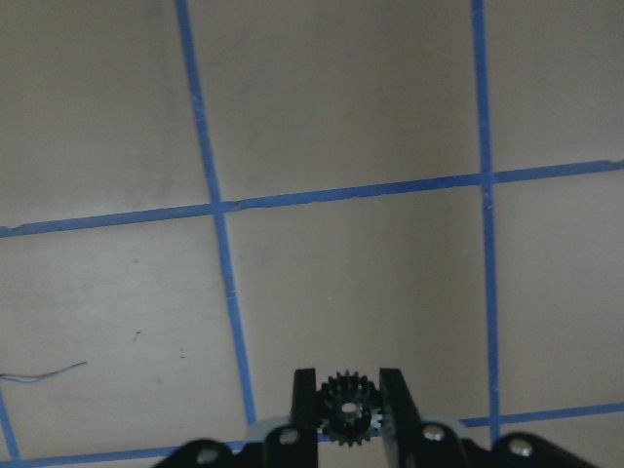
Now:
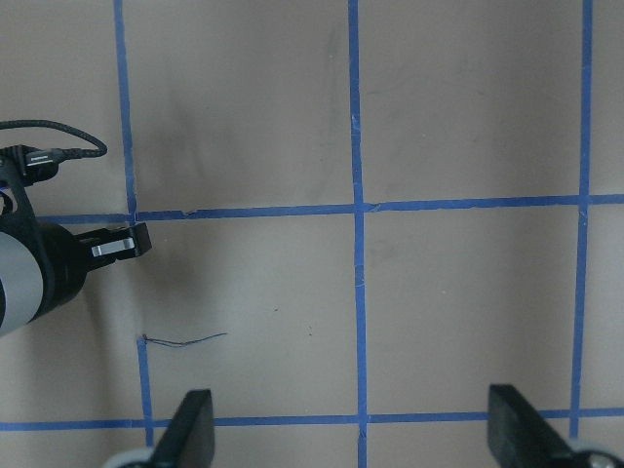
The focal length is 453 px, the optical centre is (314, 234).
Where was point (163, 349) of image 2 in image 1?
[16, 385]
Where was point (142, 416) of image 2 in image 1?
[10, 458]
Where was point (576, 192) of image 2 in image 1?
[477, 170]
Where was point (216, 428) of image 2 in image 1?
[94, 463]
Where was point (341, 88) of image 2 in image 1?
[175, 61]
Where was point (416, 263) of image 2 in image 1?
[294, 268]
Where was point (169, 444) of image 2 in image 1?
on the gripper
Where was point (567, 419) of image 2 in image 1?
[488, 428]
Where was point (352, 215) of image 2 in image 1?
[211, 217]
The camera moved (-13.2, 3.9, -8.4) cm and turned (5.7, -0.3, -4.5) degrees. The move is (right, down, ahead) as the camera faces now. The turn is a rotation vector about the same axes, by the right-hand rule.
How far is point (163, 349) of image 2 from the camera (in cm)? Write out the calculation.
Same point in image 1: (16, 385)
Lens distortion: small
With the camera's turn undone = (16, 385) rotated by (-5.7, 0.3, 4.5) degrees = (-5, 411)
Disparity in x = -5 - 163 = -168 px
Pixels from centre = -5 - 314 = -319 px
Depth = (focal length · move right - pixels from centre · move ahead) / disparity = (453 · (-13.2) - (-319) · (-8.4)) / (-168) = (-5979.6 - 2679.6) / (-168) = -8659.2 / (-168) = 51.5 cm
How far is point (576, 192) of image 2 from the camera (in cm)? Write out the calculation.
Same point in image 1: (477, 170)
Lens distortion: small
With the camera's turn undone = (477, 170) rotated by (-5.7, 0.3, 4.5) degrees = (481, 228)
Disparity in x = 481 - 576 = -95 px
Pixels from centre = 481 - 314 = 167 px
Depth = (focal length · move right - pixels from centre · move ahead) / disparity = (453 · (-13.2) - 167 · (-8.4)) / (-95) = (-5979.6 - (-1402.8)) / (-95) = -4576.8 / (-95) = 48.2 cm
